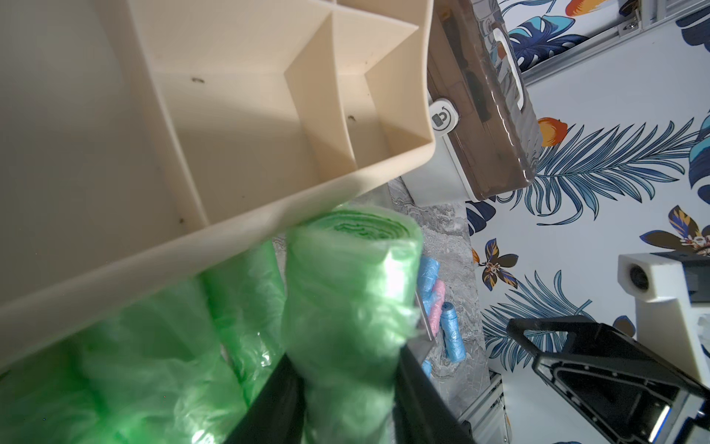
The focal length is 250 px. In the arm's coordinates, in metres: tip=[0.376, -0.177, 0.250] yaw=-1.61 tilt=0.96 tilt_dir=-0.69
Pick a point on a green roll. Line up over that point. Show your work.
Green roll: pixel (250, 322)
Going straight down, the gripper lands at: (339, 347)
Offset right in the image: about -0.022 m
Offset up in the image: about 0.006 m
Image right, in the arm's axes = (cos(yaw), sin(yaw)) = (cos(-1.61), sin(-1.61)) = (-0.039, -0.999)
Image up, in the arm's axes = (-sin(yaw), cos(yaw)) = (0.999, -0.039)
Move = offset right * image right + offset up * image up = -0.022 * (-0.039, -0.999) + 0.006 * (0.999, -0.039) = (0.007, 0.022) m
Goal = tip + move = (0.376, -0.177) + (0.007, 0.022) = (0.383, -0.155) m
Distance to move = sqrt(0.007^2 + 0.022^2) = 0.023 m
Lined up before the move (within 0.02 m)? 0.023 >= 0.02, so no
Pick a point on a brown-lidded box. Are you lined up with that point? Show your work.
Brown-lidded box: pixel (472, 73)
Going straight down, the gripper lands at: (339, 347)
Offset right in the image: about 0.263 m
Offset up in the image: about 0.290 m
Image right, in the arm's axes = (cos(yaw), sin(yaw)) = (cos(-1.61), sin(-1.61)) = (-0.039, -0.999)
Image up, in the arm's axes = (-sin(yaw), cos(yaw)) = (0.999, -0.039)
Move = offset right * image right + offset up * image up = 0.263 * (-0.039, -0.999) + 0.290 * (0.999, -0.039) = (0.279, -0.274) m
Goal = tip + move = (0.376, -0.177) + (0.279, -0.274) = (0.655, -0.451) m
Distance to move = sqrt(0.279^2 + (-0.274)^2) = 0.391 m
Lined up (within 0.02 m)? 0.391 >= 0.02, so no
